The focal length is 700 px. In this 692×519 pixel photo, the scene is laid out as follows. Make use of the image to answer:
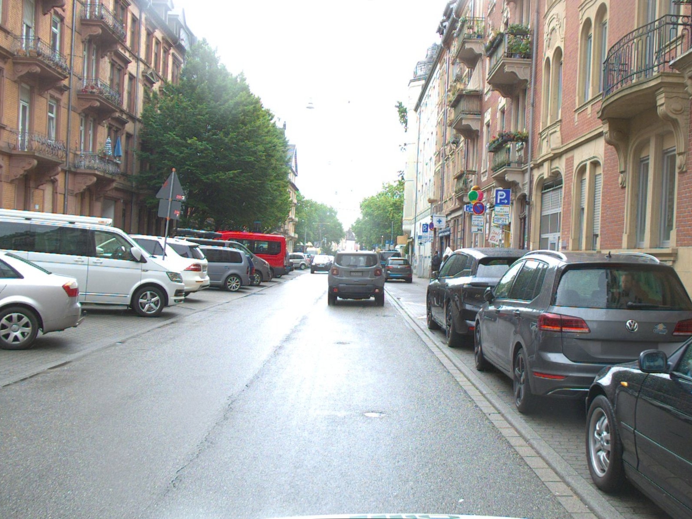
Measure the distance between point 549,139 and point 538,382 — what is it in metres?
15.6

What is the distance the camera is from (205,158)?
39719 mm

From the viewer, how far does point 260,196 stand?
45.1 metres

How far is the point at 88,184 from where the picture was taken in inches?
1397

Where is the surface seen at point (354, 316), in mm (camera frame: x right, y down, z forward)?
(204, 1376, 17670)

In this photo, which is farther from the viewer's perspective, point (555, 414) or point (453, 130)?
point (453, 130)

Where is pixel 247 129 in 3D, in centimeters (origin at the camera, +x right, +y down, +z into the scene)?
(-587, -734, 4168)

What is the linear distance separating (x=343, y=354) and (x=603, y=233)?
8.07 metres

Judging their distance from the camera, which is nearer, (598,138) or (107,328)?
(107,328)

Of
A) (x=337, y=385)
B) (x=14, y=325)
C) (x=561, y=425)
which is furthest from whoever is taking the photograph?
(x=14, y=325)

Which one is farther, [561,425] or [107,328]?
[107,328]

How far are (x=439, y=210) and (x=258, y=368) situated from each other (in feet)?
126

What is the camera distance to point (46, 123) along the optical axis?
106ft

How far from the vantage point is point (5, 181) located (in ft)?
94.2

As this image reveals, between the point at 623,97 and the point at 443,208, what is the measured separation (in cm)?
3268

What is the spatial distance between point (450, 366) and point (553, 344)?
3.50 meters

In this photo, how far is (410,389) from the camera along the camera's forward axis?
813cm

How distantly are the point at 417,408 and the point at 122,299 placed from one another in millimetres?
10448

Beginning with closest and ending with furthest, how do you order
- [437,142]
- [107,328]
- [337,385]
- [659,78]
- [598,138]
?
[337,385] → [659,78] → [107,328] → [598,138] → [437,142]

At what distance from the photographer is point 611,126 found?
14.4m

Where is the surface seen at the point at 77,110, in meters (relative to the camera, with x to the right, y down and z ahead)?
(-13.42, -7.13, 35.34)

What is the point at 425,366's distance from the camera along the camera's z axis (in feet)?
32.5

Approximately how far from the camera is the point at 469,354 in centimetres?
1090
